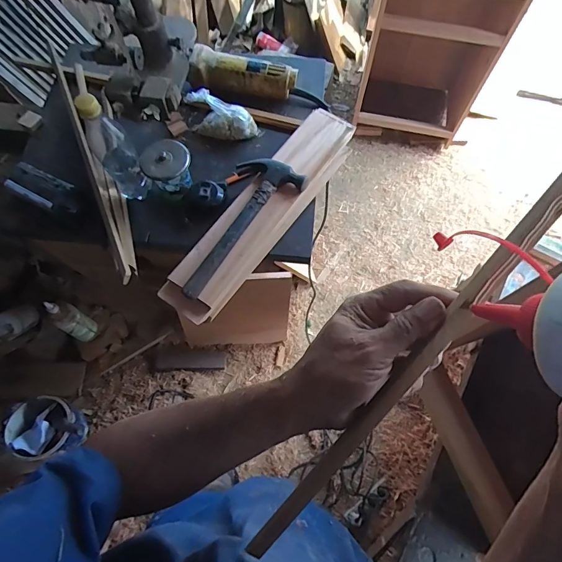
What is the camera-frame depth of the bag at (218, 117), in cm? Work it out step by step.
Edge pixels: (183, 97), (258, 134)
Actual span across the line of sight ≈ 15.8 cm
Span in the image = sqrt((258 - 183)^2 + (134 - 97)^2) = 84 px
Focal length ≈ 380 px
Distance from the camera = focal length * actual span / span in the image = 380 * 15.8 / 84 = 71.5 cm
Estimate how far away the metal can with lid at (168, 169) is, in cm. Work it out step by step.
Edge pixels: (165, 138), (165, 197)
Actual span across the line of sight ≈ 10.0 cm
Span in the image = 197 - 138 = 59 px
Distance from the camera = focal length * actual span / span in the image = 380 * 10.0 / 59 = 64.4 cm
